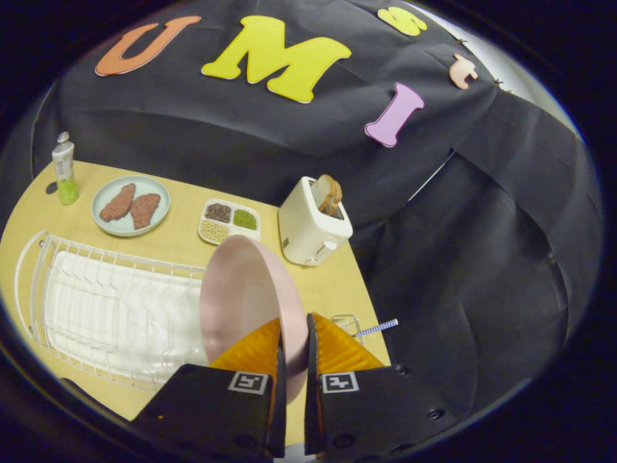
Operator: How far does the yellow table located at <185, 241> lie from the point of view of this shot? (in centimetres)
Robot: 42.5
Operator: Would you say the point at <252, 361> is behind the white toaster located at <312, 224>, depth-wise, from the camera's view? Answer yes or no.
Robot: no
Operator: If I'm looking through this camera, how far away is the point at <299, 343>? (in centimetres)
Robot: 10.2
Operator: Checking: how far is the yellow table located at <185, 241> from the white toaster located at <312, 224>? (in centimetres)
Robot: 30.4
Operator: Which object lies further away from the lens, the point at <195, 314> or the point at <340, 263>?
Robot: point at <340, 263>
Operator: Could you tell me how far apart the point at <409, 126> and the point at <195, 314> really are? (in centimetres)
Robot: 94.1
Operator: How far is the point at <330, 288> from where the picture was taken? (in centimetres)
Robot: 56.5
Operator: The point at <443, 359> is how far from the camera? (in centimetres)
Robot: 51.5
